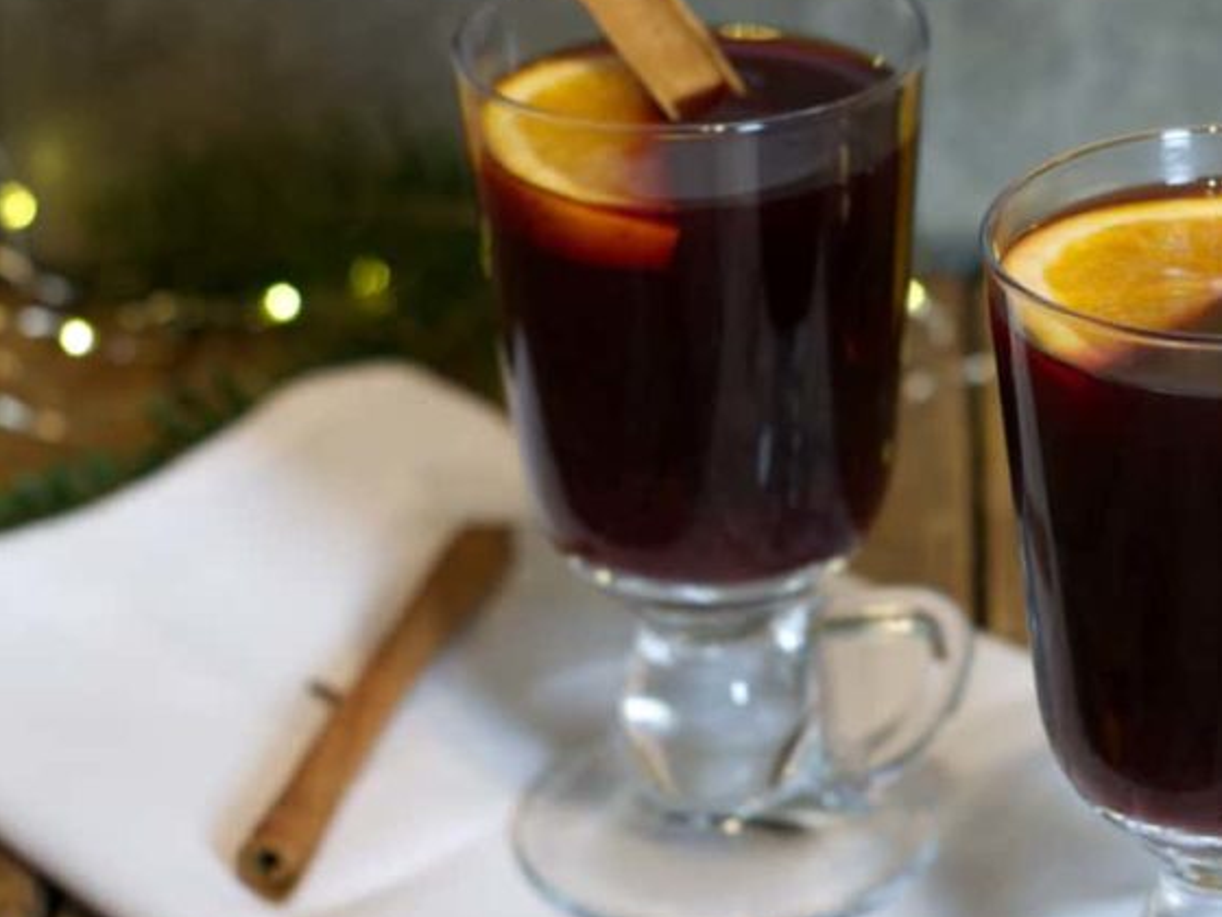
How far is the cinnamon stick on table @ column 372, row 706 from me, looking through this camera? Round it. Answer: 0.79m
